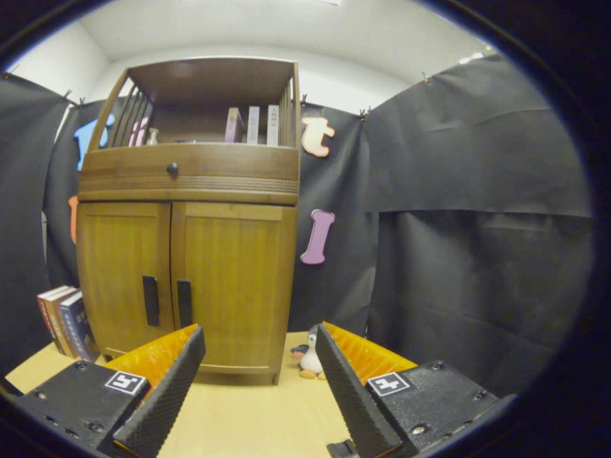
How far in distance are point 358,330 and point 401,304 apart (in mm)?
399

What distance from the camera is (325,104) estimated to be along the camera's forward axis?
1247mm

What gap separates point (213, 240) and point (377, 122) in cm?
125.2

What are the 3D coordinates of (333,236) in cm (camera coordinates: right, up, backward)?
(14.7, -4.4, -115.9)

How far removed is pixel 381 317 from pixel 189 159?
1.143 meters

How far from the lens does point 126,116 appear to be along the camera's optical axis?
19.75 inches

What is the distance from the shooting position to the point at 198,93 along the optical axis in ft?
2.265

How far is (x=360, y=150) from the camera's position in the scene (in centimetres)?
127.0

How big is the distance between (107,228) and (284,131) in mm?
599

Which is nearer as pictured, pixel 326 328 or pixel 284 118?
pixel 326 328

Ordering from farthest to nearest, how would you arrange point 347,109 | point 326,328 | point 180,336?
point 347,109 → point 326,328 → point 180,336

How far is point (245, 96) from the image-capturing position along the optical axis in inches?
30.13

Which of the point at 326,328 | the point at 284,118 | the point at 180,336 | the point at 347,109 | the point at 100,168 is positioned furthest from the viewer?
the point at 347,109

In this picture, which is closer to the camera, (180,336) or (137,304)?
(180,336)

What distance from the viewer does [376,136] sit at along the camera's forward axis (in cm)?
120.2

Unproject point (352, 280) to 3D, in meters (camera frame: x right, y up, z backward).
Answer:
(0.268, -0.317, -1.178)

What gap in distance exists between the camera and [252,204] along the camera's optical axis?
0.477m

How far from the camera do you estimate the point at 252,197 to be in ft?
1.553

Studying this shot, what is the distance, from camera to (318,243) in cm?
111.9

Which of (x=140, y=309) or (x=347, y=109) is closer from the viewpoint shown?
(x=140, y=309)

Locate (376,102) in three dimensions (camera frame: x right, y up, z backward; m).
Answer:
(0.598, 1.080, -1.374)

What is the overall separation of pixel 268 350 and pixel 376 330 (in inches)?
31.02

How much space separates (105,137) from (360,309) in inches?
68.11
